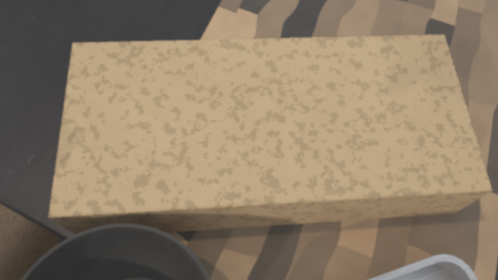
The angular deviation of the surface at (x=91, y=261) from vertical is 26°.
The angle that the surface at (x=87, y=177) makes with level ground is 0°.
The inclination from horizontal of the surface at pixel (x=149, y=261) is 55°.
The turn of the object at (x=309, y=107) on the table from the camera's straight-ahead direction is 84°.
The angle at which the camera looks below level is 65°.
